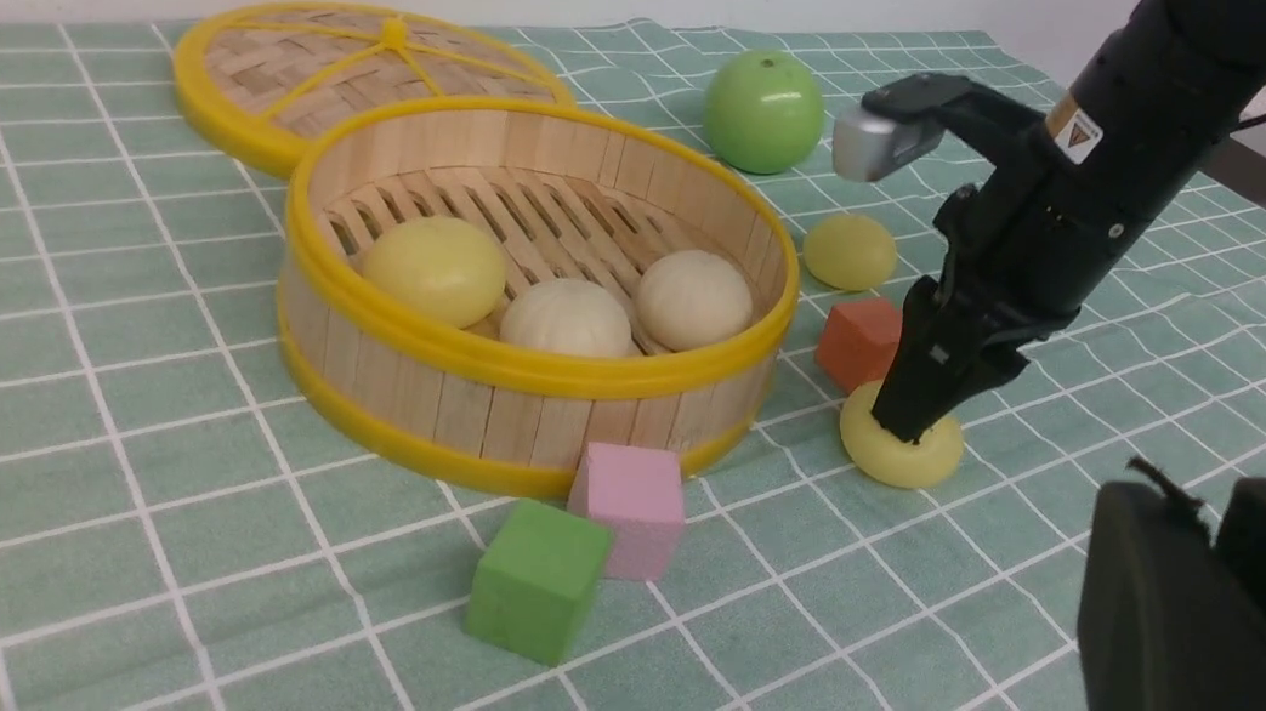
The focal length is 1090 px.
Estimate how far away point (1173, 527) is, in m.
0.103
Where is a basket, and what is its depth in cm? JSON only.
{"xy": [594, 197], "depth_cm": 57.2}
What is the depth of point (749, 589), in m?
0.410
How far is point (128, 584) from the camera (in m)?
0.339
